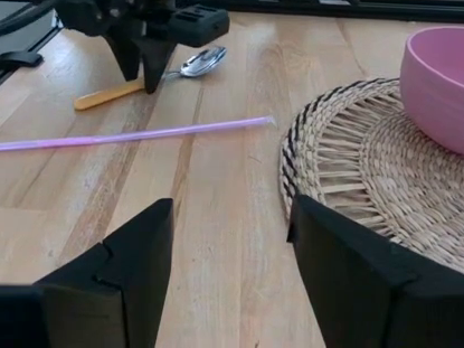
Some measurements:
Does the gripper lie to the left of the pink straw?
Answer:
no
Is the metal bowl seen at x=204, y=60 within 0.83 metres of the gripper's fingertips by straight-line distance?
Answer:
yes
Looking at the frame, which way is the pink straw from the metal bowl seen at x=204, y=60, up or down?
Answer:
down
